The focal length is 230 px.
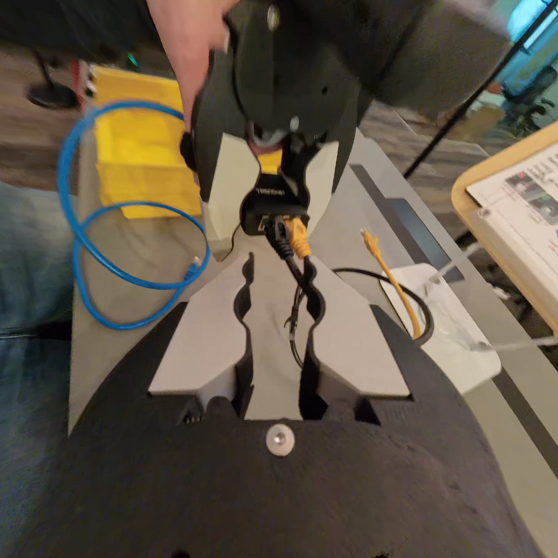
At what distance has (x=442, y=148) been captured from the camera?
2.936 metres

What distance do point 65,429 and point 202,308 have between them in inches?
12.03

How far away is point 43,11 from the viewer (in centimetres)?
14.8

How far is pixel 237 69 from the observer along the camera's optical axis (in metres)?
0.106

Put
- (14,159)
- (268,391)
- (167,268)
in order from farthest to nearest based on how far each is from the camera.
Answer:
1. (14,159)
2. (167,268)
3. (268,391)

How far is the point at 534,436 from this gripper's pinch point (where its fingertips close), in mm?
520

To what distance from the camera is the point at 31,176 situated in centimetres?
109.8

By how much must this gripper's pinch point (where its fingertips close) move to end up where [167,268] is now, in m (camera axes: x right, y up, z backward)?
(-0.156, 0.001, -0.174)

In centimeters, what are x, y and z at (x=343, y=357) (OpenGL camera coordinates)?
(2.0, -2.4, -7.2)

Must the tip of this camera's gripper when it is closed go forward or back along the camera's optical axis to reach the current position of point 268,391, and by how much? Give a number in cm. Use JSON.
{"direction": "forward", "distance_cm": 13.2}

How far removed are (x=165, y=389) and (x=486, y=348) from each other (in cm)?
49.8

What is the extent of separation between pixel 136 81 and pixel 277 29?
394 mm

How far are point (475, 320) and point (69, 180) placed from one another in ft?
5.508

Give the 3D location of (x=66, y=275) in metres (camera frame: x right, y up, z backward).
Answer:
(-0.297, 0.005, -0.327)

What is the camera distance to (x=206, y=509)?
0.041 metres

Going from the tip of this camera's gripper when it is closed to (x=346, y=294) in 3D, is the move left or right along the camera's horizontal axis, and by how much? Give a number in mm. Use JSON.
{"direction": "right", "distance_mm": 28}

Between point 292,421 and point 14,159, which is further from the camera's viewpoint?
point 14,159

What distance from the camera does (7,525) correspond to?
213 mm

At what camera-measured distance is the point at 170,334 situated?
7.9 centimetres

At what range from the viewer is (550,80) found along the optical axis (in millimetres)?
3720

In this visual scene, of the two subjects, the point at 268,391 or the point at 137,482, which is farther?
the point at 268,391

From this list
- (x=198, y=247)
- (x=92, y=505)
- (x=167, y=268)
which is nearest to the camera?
(x=92, y=505)

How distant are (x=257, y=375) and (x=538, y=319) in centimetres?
232.6

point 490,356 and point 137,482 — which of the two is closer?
point 137,482

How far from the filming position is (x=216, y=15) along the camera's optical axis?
0.121 meters

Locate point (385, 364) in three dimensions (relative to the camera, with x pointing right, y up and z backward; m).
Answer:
(0.032, -0.026, -0.070)

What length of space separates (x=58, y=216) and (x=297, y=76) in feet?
1.298
